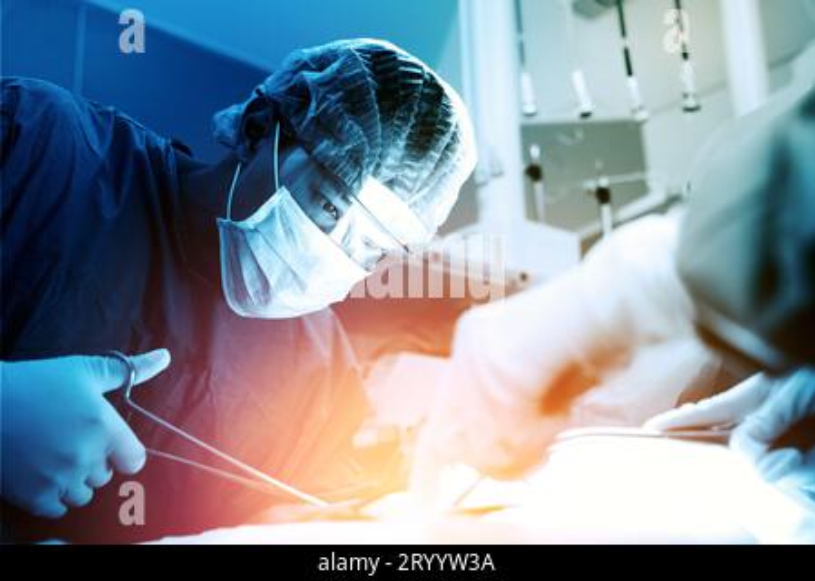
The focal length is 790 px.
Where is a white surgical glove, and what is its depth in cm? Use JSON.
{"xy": [550, 353], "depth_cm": 53.8}
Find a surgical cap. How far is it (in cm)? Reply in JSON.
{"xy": [369, 122], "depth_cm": 68.6}
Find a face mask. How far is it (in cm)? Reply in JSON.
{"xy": [282, 260], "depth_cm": 69.1}
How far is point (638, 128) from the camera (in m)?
0.808
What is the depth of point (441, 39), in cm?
76.4
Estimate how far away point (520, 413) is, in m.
0.559
